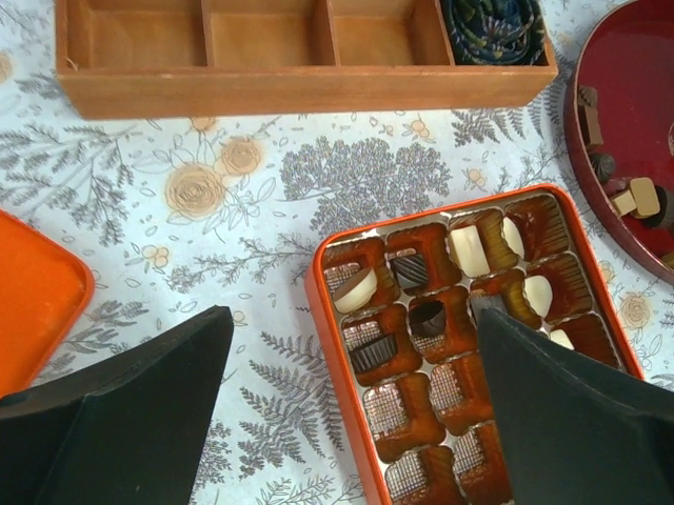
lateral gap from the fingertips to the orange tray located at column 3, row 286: 21.3 centimetres to the left
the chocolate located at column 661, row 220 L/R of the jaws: right
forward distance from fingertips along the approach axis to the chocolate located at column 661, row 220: 17.7 centimetres
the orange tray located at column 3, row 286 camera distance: 26.9 centimetres
